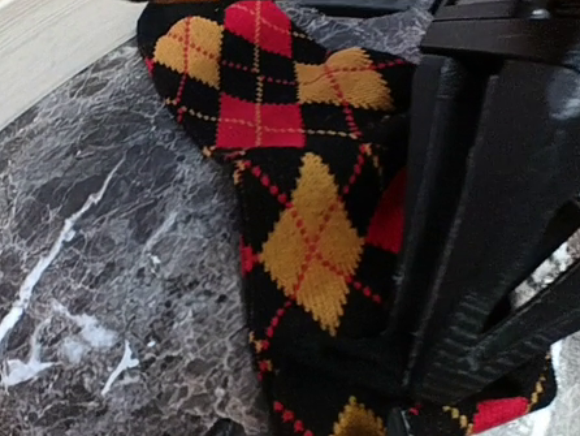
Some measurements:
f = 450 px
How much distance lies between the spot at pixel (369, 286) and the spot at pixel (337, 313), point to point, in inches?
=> That's roughly 0.5 inches.
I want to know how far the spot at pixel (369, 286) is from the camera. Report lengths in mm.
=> 127 millimetres.
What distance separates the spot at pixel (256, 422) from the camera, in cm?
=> Somewhere near 11.5 centimetres.
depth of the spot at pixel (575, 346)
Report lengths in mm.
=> Roughly 121 millimetres.
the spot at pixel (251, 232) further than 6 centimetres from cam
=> Yes
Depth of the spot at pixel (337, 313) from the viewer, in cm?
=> 12.3 centimetres from the camera.
